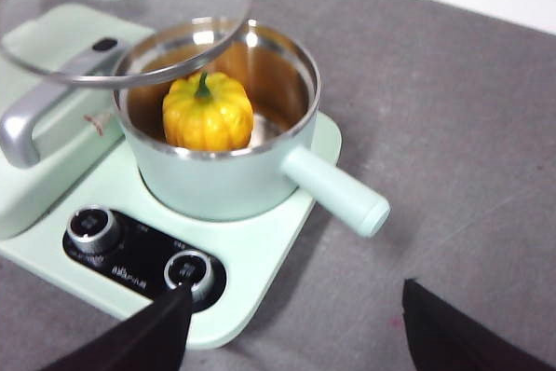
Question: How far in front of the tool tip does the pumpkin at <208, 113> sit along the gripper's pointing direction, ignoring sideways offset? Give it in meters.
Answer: Counting only the direction the gripper points, the pumpkin at <208, 113> is ahead of the jaw tips by 0.245 meters.

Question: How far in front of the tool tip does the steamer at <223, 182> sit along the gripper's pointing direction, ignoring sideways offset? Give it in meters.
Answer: Counting only the direction the gripper points, the steamer at <223, 182> is ahead of the jaw tips by 0.180 meters.

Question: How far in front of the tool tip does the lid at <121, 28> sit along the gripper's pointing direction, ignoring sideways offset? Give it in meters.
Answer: Counting only the direction the gripper points, the lid at <121, 28> is ahead of the jaw tips by 0.367 meters.

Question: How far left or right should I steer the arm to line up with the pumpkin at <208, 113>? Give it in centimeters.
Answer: To be in line with the pumpkin at <208, 113>, the fingertips should slide 7.3 centimeters left.

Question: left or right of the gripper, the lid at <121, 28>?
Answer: To reach the lid at <121, 28>, the hand has to go left.

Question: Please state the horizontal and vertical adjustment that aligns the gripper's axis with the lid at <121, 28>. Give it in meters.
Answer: In the end effector's frame, pointing the fingers straight at the lid at <121, 28> calls for a shift of 0.181 meters left and 0.074 meters up.

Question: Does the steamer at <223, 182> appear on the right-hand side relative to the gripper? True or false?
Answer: False

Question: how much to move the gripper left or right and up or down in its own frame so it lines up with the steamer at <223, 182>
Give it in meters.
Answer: Aligning the claw with the steamer at <223, 182> in the gripper's frame takes 0.053 meters left and 0.029 meters down.

